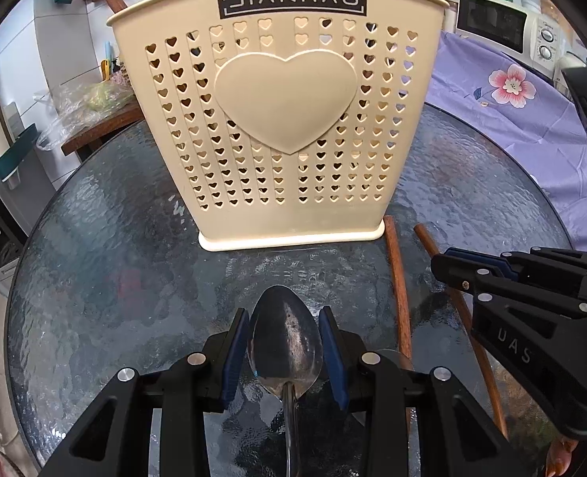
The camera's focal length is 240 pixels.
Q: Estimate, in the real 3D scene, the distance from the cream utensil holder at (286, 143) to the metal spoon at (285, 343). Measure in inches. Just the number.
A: 3.7
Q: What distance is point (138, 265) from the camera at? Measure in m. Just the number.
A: 0.159
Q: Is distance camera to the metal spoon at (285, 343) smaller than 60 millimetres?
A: no
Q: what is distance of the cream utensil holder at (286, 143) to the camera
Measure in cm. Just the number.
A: 10.5
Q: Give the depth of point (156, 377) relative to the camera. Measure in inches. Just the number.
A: 2.6
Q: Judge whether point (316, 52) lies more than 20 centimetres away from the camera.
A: no
